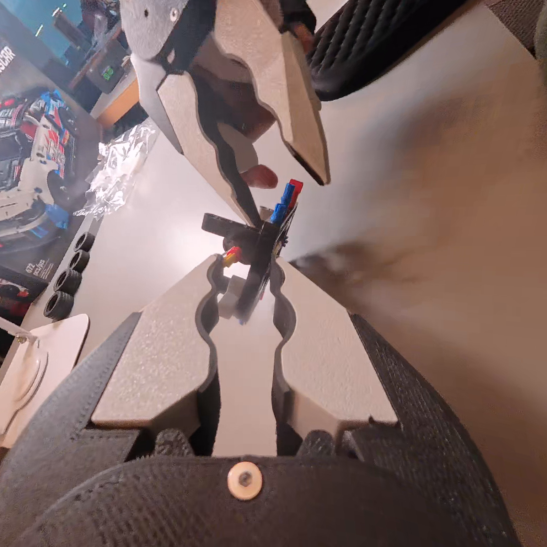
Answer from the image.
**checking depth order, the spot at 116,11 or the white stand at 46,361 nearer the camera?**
The white stand at 46,361.

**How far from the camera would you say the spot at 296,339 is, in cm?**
8.5 centimeters.

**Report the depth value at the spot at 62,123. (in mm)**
564 millimeters.

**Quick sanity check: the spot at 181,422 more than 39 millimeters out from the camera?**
Yes.

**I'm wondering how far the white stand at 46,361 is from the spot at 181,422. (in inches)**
16.8 inches.

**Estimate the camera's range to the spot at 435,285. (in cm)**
16.6 centimeters.

